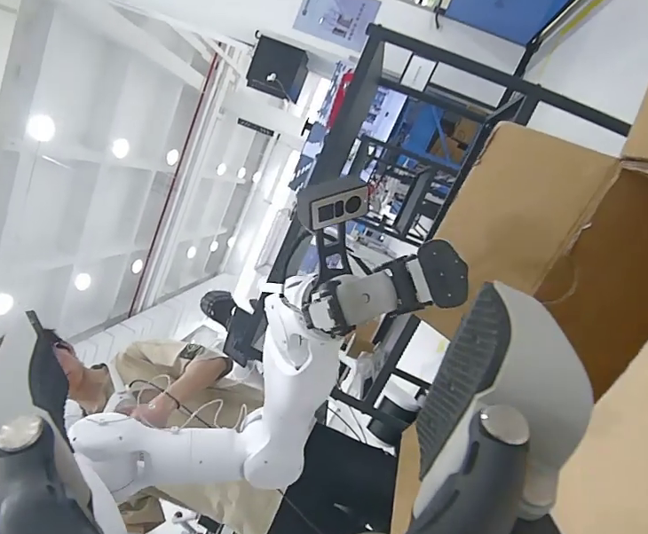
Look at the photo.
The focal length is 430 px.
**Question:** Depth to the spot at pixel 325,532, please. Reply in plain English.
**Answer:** The camera sees the spot at pixel 325,532 at a depth of 1045 millimeters.

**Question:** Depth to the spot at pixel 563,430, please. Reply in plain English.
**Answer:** The camera sees the spot at pixel 563,430 at a depth of 81 millimeters.

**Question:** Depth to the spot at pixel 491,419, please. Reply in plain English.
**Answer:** The camera sees the spot at pixel 491,419 at a depth of 77 millimeters.

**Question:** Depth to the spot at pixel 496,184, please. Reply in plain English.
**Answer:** The camera sees the spot at pixel 496,184 at a depth of 488 millimeters.

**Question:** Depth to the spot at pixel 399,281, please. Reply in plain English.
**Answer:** The camera sees the spot at pixel 399,281 at a depth of 392 millimeters.

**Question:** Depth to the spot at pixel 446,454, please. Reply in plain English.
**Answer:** The camera sees the spot at pixel 446,454 at a depth of 83 millimeters.

